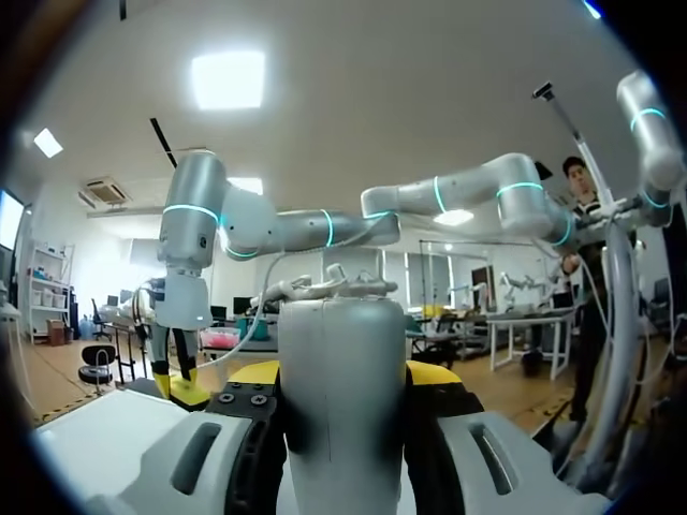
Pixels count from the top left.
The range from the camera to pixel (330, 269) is 1409 millimeters.
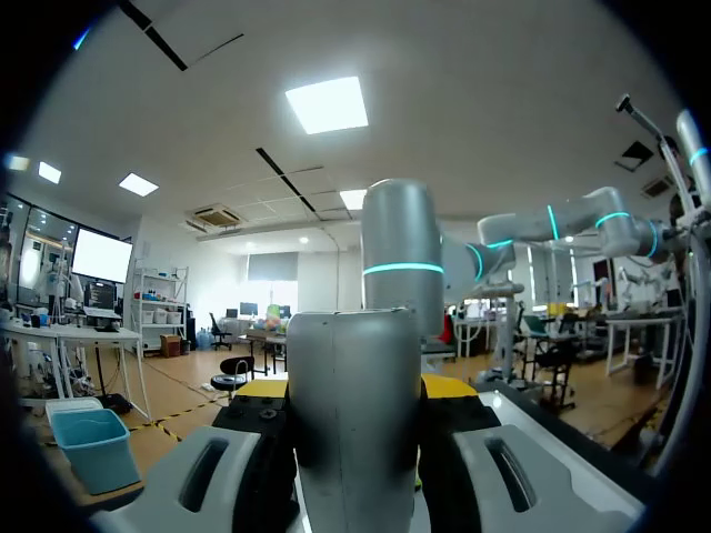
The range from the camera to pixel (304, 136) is 1962 millimeters.
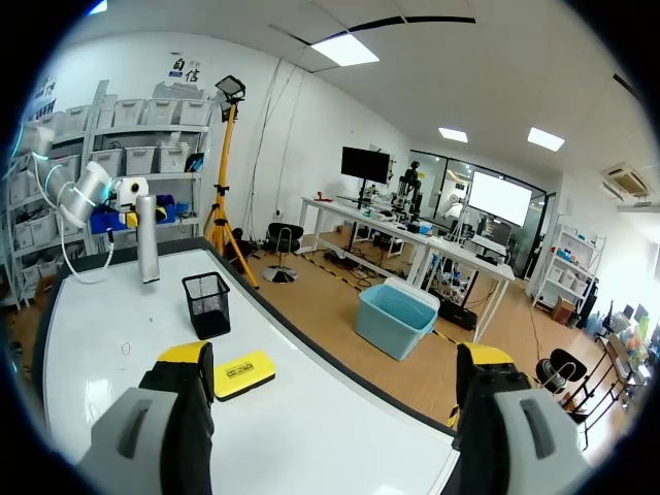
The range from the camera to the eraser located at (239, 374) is 262 millimeters.
